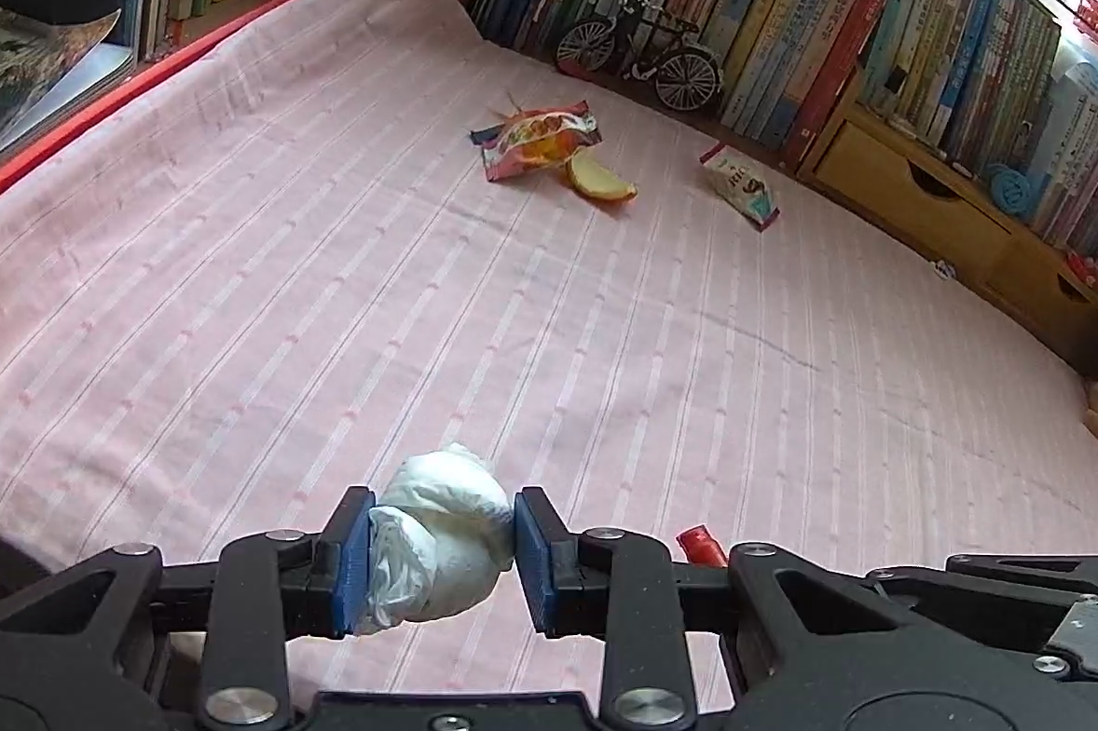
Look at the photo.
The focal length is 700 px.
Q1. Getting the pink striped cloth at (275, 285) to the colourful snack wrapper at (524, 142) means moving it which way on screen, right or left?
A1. Right.

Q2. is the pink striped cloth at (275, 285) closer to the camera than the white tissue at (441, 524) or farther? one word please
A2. Farther.

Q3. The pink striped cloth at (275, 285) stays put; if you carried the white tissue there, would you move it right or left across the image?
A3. Left.

